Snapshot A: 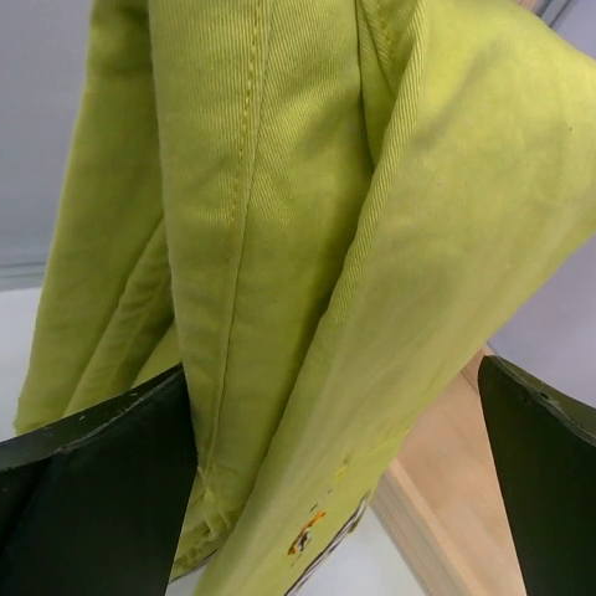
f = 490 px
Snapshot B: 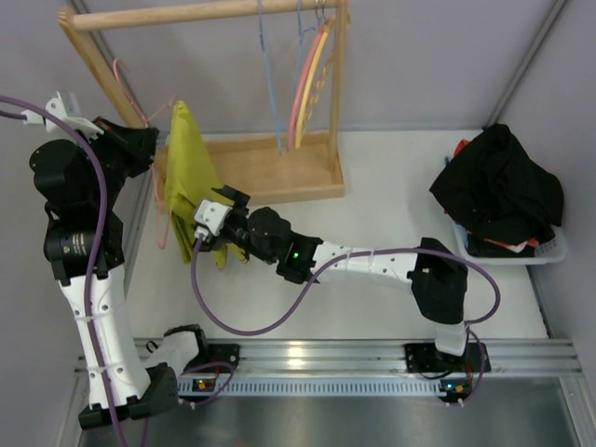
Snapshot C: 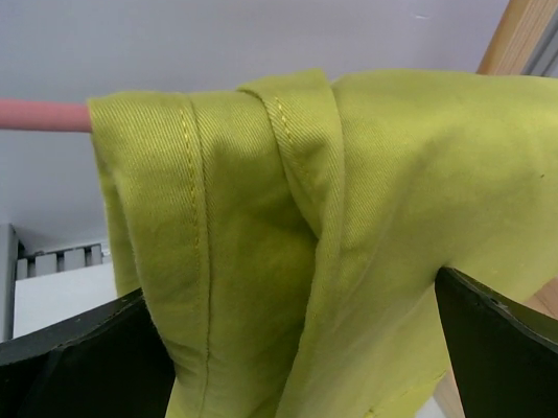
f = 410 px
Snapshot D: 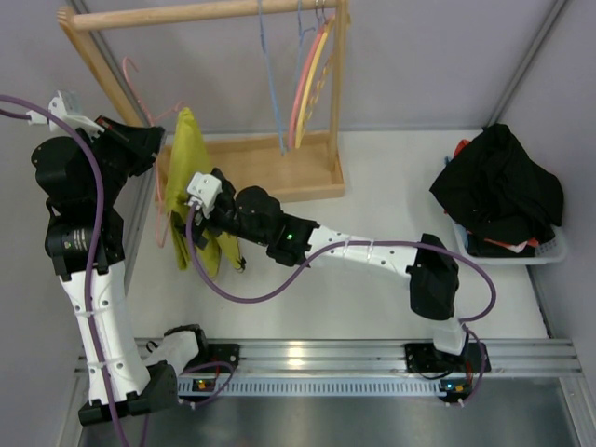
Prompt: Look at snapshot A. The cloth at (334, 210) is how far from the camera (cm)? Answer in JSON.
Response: {"answer_cm": 9.4}

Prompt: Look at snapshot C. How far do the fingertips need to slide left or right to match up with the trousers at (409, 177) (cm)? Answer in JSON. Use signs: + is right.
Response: {"right_cm": 2.4}

